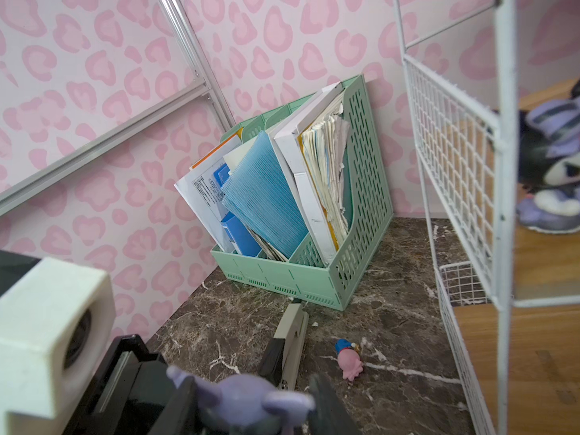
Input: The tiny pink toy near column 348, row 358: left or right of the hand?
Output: Going by the photo, right.
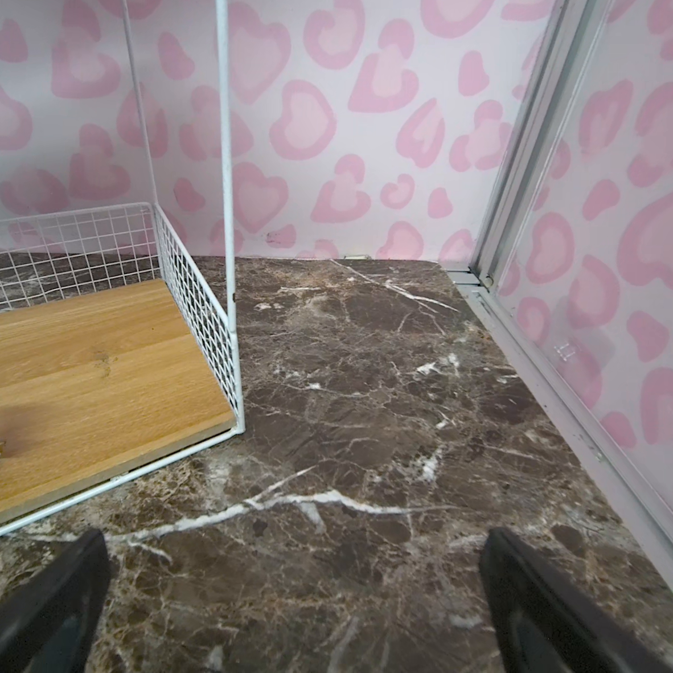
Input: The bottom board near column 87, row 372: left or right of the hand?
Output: Going by the photo, left.
